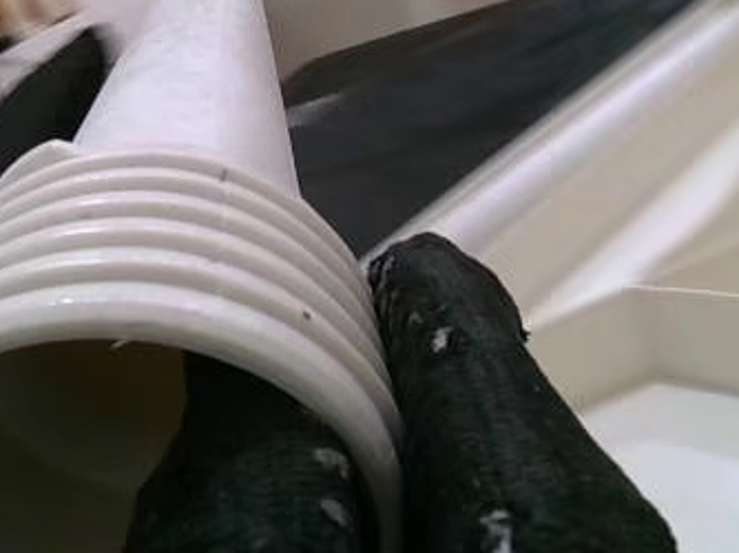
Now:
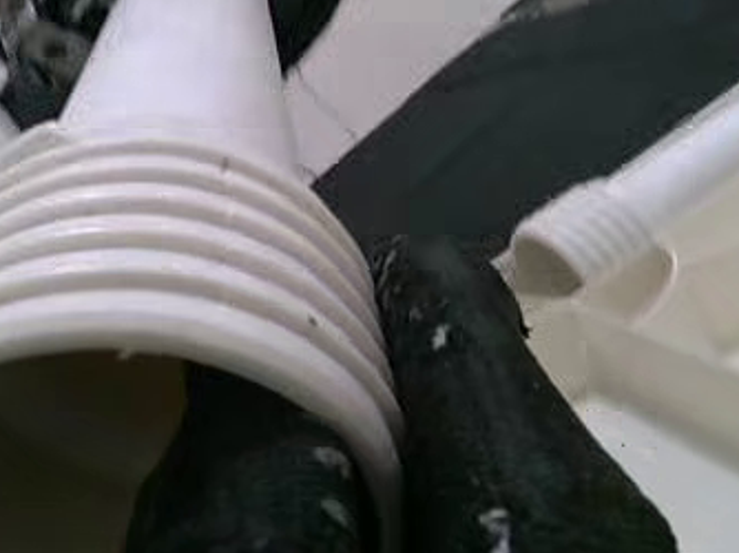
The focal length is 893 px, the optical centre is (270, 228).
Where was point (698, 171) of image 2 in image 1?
hidden
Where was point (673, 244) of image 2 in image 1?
hidden
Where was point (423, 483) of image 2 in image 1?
on the gripper
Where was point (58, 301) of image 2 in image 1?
on the gripper
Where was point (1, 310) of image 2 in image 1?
on the gripper
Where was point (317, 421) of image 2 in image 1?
on the gripper
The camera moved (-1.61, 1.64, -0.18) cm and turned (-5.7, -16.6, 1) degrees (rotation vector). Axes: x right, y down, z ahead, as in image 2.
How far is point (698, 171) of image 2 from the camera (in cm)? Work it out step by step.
Same point in image 1: hidden, so can't triangulate
Depth ≈ 32.2 cm
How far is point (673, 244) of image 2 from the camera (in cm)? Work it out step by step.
Same point in image 1: hidden, so can't triangulate
Depth ≈ 30.1 cm
